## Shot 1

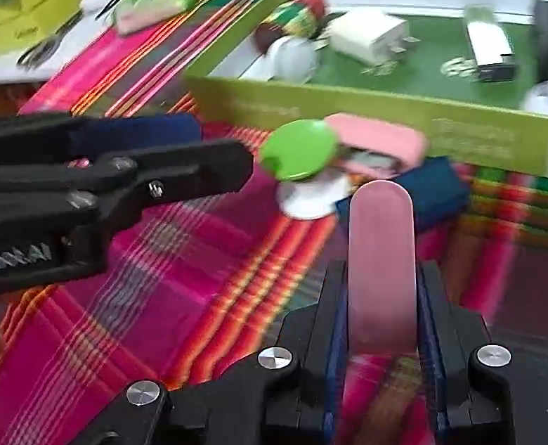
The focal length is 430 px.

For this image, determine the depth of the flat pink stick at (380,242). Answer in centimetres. 11.1 centimetres
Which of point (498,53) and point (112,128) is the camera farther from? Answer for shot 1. Point (498,53)
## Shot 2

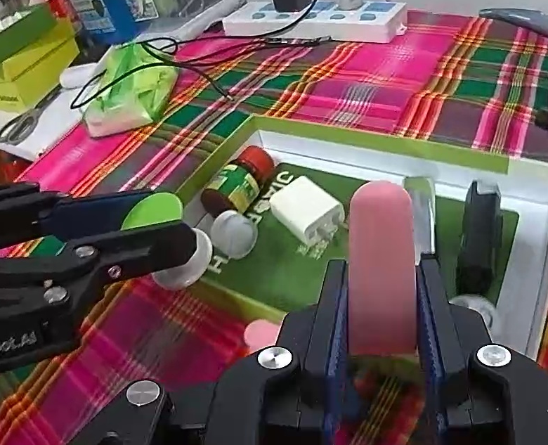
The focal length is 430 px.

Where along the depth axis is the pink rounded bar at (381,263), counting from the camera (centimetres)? 11.0 centimetres
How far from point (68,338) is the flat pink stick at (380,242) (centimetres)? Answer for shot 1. 17.1 centimetres
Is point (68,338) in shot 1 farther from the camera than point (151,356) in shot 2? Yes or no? No
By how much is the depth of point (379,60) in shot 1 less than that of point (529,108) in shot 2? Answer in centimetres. 7.7 centimetres
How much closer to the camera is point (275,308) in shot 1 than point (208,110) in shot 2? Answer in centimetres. 26.8 centimetres
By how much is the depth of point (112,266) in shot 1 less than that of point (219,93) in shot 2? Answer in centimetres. 24.1 centimetres
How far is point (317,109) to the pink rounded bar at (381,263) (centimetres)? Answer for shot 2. 29.9 centimetres
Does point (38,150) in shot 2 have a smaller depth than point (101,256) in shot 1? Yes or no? No
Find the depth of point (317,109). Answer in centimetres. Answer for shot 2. 38.5 centimetres
